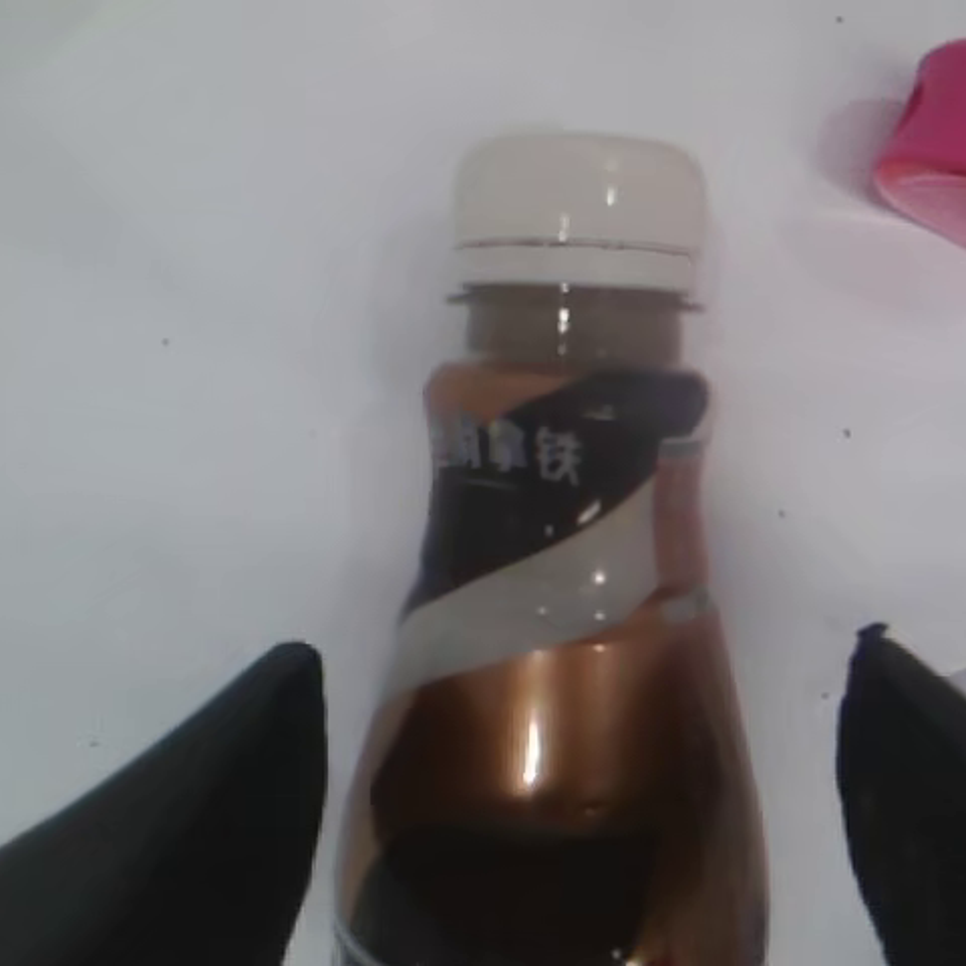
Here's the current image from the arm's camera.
Prompt: How much up-down offset separates the coffee bottle from the TCP's approach line in the tool frame, in cm?
Response: down by 0.4

Prompt: Let me know the depth of the coffee bottle. [cm] Number only.
Response: 11.0

